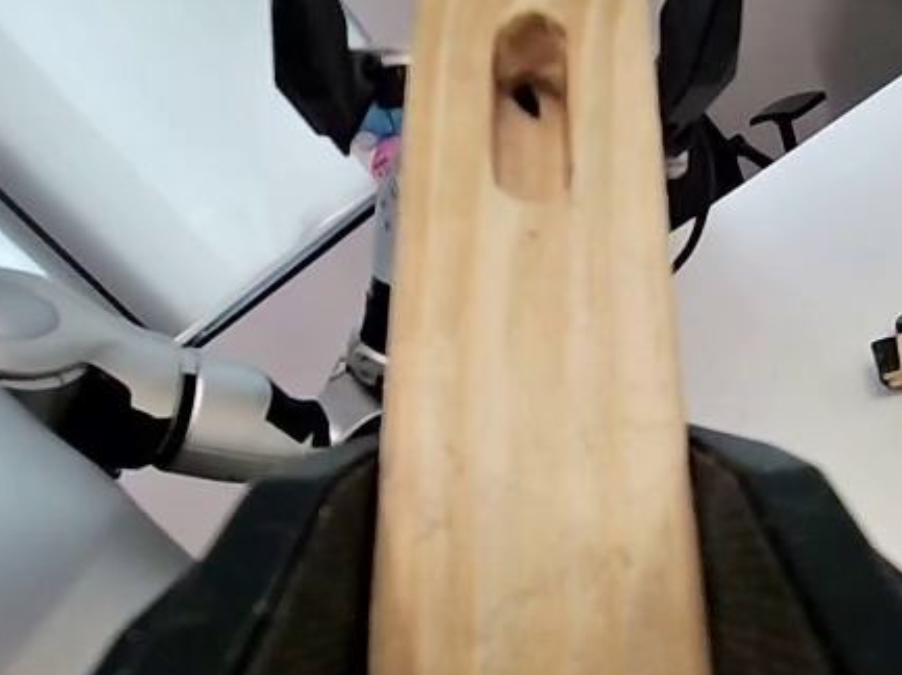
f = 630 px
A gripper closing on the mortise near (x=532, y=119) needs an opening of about one centimetre.
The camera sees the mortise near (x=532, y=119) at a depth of ten centimetres.
